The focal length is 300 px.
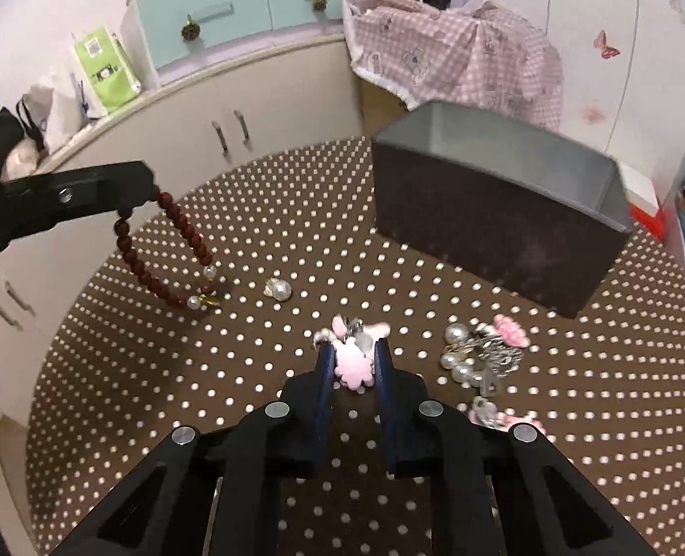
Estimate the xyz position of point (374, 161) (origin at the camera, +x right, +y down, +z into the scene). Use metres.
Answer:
(0.017, -0.064, 0.160)

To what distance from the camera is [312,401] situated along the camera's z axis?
84mm

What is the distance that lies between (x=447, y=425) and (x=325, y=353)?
5.6cm

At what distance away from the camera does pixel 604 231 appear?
0.096m

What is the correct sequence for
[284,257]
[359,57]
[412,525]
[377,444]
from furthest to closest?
[359,57], [284,257], [377,444], [412,525]

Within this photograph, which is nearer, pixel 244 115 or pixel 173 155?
pixel 173 155

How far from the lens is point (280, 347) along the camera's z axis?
6.09 inches

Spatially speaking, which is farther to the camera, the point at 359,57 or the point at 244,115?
the point at 359,57

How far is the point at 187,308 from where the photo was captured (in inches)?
7.00

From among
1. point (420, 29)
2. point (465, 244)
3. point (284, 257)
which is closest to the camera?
point (465, 244)

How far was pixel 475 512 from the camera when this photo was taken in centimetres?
4.2

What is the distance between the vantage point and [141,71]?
0.583m

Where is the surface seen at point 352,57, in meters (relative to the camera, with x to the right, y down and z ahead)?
(0.026, -0.680, 0.760)

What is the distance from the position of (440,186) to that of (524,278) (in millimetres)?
68

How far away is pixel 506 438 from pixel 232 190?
0.275 m

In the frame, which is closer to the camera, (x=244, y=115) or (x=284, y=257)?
(x=284, y=257)

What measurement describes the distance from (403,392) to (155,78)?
890 mm

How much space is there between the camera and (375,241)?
0.196 m

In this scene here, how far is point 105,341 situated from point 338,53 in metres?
0.990

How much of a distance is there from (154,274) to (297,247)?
117 millimetres

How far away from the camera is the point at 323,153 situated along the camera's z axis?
0.285 m

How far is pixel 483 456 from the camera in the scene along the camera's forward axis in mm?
62

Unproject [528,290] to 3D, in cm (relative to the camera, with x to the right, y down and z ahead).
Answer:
(10.5, 0.7, 14.9)
